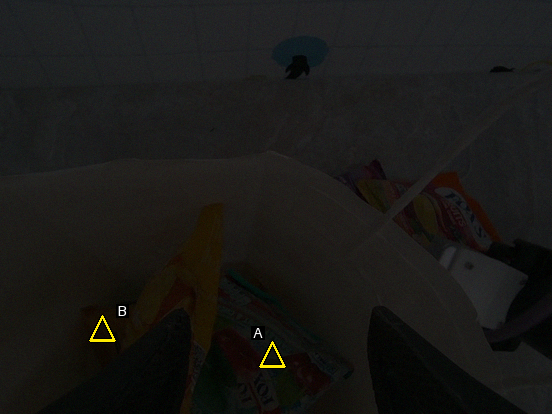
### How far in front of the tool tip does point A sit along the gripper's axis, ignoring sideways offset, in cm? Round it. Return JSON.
{"value_cm": 8}

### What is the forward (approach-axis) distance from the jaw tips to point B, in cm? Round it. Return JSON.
{"value_cm": 11}

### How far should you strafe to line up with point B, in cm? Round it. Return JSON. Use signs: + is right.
{"right_cm": -13}

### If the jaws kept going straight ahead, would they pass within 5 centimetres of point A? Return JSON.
{"value": false}

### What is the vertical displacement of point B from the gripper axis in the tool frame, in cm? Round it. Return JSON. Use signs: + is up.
{"up_cm": -12}

